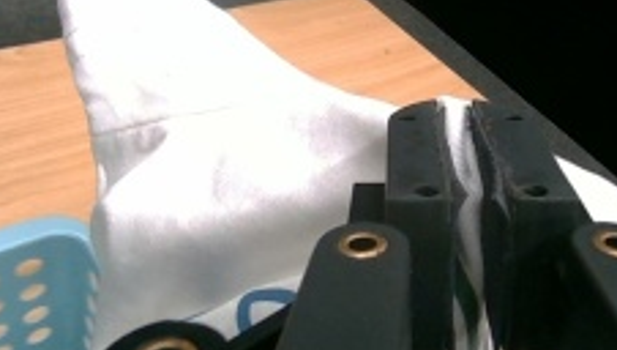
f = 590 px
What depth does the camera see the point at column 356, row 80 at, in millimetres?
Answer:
about 495 millimetres
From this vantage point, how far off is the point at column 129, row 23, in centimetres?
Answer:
about 15.6 centimetres
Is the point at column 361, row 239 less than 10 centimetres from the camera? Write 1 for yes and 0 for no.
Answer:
1
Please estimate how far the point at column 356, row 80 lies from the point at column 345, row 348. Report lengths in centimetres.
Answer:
about 44.9 centimetres
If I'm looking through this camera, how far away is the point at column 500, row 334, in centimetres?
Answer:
about 8.2 centimetres
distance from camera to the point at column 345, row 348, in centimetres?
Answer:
about 5.7 centimetres
